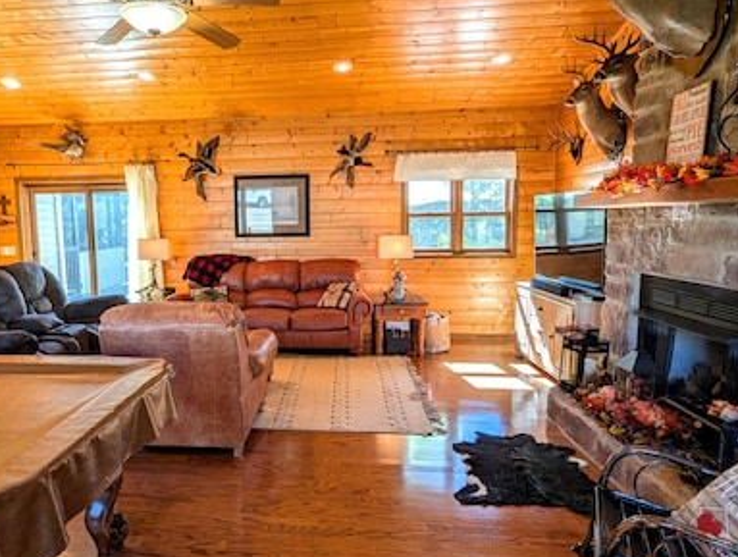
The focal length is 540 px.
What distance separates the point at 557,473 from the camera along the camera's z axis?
320cm

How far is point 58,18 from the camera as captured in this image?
13.9 feet

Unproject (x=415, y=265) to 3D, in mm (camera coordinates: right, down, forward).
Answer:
(506, -167, 6784)

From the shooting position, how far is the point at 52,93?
220 inches

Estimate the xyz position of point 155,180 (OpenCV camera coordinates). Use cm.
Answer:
(-274, -125, 651)

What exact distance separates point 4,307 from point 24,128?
313cm

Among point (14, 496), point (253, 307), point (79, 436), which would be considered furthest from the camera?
point (253, 307)

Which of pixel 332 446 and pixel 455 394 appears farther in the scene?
pixel 455 394

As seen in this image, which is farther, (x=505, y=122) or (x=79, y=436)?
(x=505, y=122)

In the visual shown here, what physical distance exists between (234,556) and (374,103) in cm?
515

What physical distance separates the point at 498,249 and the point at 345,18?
3.43m

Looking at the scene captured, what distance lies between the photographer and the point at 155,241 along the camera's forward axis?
245 inches

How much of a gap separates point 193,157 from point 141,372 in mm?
4999

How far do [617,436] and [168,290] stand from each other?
203 inches

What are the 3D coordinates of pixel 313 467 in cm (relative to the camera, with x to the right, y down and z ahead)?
(-34, 109, 312)

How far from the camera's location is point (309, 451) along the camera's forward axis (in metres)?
3.33

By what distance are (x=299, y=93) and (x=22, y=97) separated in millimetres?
3237

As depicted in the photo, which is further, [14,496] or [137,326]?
[137,326]

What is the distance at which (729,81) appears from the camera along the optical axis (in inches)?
110

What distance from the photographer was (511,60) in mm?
5421

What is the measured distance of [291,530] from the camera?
2.46 m

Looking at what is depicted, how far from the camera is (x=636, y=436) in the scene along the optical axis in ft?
10.3

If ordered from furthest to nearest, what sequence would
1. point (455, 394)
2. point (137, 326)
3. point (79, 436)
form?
point (455, 394), point (137, 326), point (79, 436)
